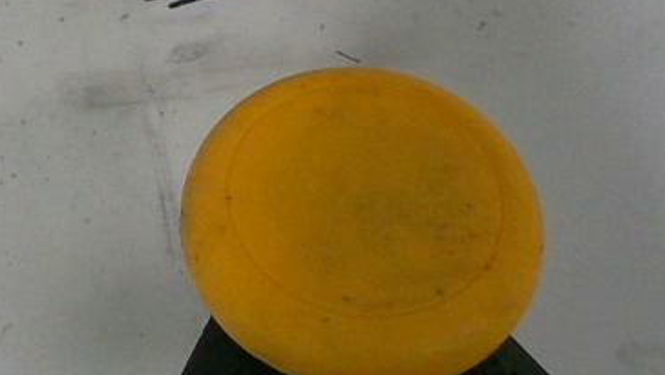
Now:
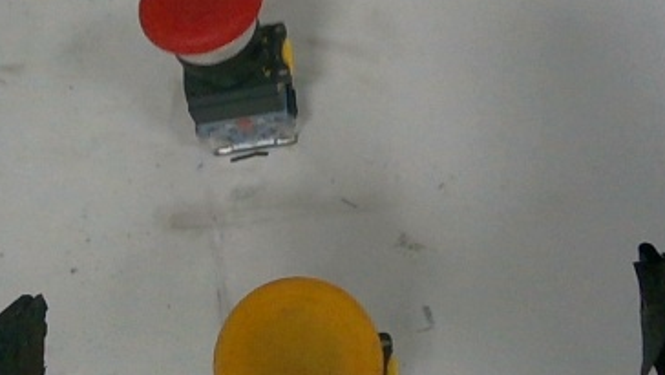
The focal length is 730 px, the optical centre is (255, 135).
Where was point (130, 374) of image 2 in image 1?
[34, 323]
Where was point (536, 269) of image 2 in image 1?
[630, 136]
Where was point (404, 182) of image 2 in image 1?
[427, 22]
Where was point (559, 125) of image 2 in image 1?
out of view
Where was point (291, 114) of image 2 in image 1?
out of view
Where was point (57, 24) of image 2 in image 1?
out of view
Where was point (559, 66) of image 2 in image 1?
out of view
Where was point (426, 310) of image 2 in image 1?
hidden
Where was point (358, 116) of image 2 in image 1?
out of view
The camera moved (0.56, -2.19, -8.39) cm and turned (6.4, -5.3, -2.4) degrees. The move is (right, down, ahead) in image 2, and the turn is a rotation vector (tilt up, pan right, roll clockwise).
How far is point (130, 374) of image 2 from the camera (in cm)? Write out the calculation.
In image 1: (34, 323)
Lens distortion: small
Without the rotation = (34, 323) rotated by (-6.4, 5.3, 2.4) degrees = (90, 399)
Disparity in x = 90 − 130 = -40 px
Pixels from centre = 90 − 255 = -165 px
Depth = (focal length × move right − pixels from centre × move ahead) ÷ disparity = (730 × 0.56 − (-165) × (-8.39)) ÷ (-40) = (408.8 − 1384.35) ÷ (-40) = -975.55 ÷ (-40) = 24.4 cm
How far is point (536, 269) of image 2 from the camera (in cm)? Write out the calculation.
In image 1: (630, 136)
Lens distortion: small
Without the rotation = (630, 136) rotated by (-6.4, 5.3, 2.4) degrees = (721, 238)
Disparity in x = 721 − 536 = 185 px
Pixels from centre = 721 − 255 = 466 px
Depth = (focal length × move right − pixels from centre × move ahead) ÷ disparity = (730 × 0.56 − 466 × (-8.39)) ÷ 185 = (408.8 − (-3909.74)) ÷ 185 = 4318.54 ÷ 185 = 23.3 cm
